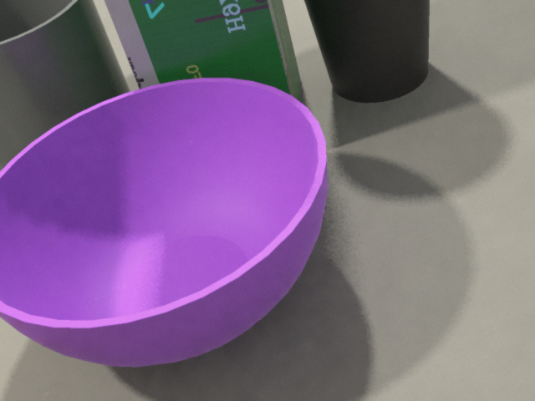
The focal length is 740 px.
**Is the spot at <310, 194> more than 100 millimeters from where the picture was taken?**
yes

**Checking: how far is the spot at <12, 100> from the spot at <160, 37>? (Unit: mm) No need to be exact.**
90 millimeters

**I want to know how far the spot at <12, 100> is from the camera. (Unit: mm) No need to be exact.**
365 millimeters

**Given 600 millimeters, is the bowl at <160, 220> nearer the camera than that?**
yes

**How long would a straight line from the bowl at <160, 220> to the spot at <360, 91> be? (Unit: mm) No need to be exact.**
128 millimeters

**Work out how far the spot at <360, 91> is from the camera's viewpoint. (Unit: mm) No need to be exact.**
391 millimeters

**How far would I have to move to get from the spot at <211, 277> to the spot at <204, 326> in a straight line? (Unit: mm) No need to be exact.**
78 millimeters

